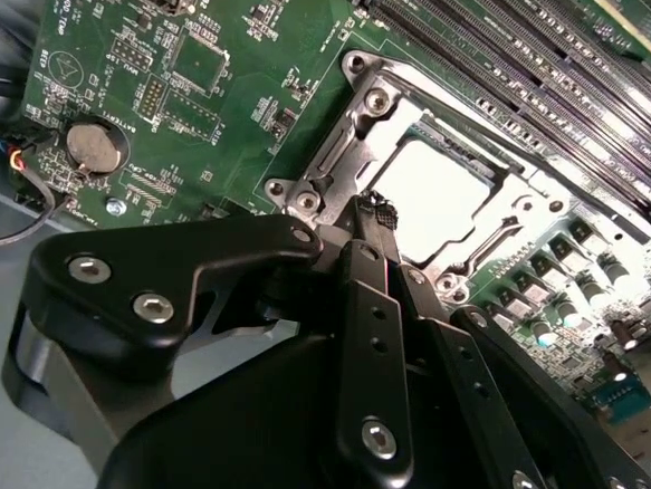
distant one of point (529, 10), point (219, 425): point (529, 10)
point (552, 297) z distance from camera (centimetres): 19.5
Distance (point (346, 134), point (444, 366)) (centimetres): 9.3
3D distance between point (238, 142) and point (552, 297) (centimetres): 15.1
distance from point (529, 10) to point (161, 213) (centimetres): 15.4
